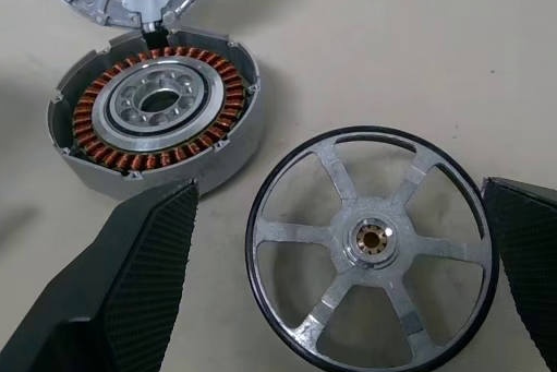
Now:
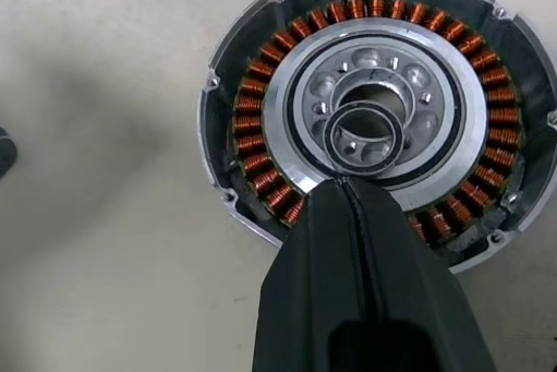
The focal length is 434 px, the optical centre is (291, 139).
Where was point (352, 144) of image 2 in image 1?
[143, 117]
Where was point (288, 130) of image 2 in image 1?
[106, 116]
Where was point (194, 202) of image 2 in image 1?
[52, 185]
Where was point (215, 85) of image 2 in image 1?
[60, 99]
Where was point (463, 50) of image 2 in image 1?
[215, 66]
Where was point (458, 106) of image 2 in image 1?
[206, 91]
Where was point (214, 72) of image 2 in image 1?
[60, 92]
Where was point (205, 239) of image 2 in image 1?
[58, 205]
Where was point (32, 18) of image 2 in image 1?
out of view
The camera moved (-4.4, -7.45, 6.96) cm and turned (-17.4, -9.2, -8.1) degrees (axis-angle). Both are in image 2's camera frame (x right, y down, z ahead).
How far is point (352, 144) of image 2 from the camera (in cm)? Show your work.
In image 1: (143, 117)
Lens distortion: small
Corrected for the turn = (143, 117) rotated by (17.4, 9.2, 8.1) degrees = (224, -35)
Disparity in y = -35 - 144 = -179 px
Pixels from centre = -35 - 139 = -174 px
Depth = (focal length × move down - pixels from centre × move ahead) / disparity = (434 × (-7.45) - (-174) × 6.96) / (-179) = (-3233.3 - (-1211.04)) / (-179) = -2022.26 / (-179) = 11.3 cm
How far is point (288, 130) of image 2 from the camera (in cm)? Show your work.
In image 1: (106, 116)
Lens distortion: small
Corrected for the turn = (106, 116) rotated by (17.4, 9.2, 8.1) degrees = (188, -40)
Disparity in y = -40 - 130 = -170 px
Pixels from centre = -40 - 139 = -179 px
Depth = (focal length × move down - pixels from centre × move ahead) / disparity = (434 × (-7.45) - (-179) × 6.96) / (-170) = (-3233.3 - (-1245.84)) / (-170) = -1987.46 / (-170) = 11.7 cm
